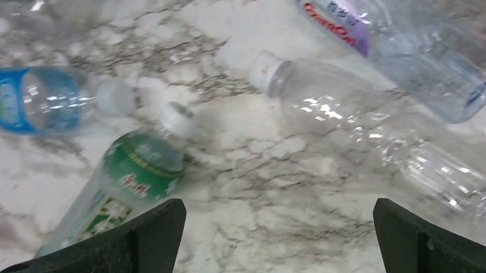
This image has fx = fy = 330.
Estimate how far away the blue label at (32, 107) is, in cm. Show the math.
True size ≈ 5.8 cm
Edges: (32, 68), (32, 133)
Size in pixels = 133 − 68 = 65 px
Depth = focal length × true size / size in pixels = 330 × 5.8 / 65 = 29.4 cm
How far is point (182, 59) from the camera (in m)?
0.305
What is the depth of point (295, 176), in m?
0.293
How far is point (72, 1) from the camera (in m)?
0.324
